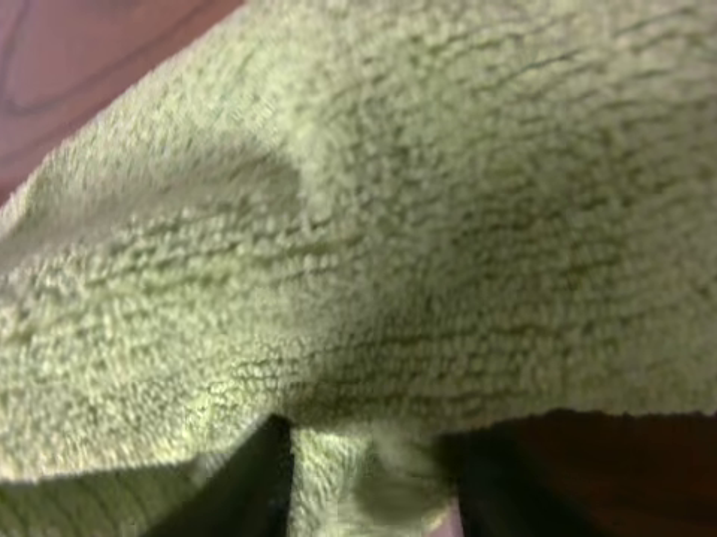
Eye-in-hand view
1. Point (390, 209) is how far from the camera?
Approximately 7.1 centimetres.
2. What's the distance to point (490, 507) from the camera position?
Estimated at 6.0 centimetres.
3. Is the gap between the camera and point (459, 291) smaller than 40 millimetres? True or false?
false
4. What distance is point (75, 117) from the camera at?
Maybe 20.5 centimetres.
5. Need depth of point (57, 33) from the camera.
Somewhere near 21.4 centimetres.
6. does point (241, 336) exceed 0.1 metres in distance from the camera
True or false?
false
